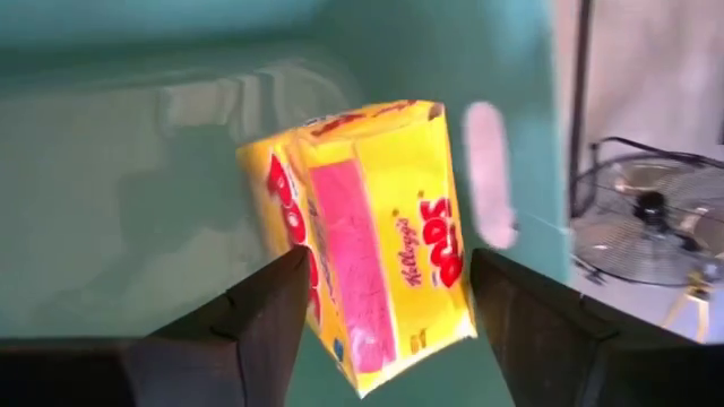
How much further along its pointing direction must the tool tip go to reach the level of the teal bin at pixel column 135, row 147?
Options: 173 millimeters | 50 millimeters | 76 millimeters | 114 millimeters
76 millimeters
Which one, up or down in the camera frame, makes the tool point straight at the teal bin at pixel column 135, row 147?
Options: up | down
up
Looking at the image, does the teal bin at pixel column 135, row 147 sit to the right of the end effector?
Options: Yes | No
No
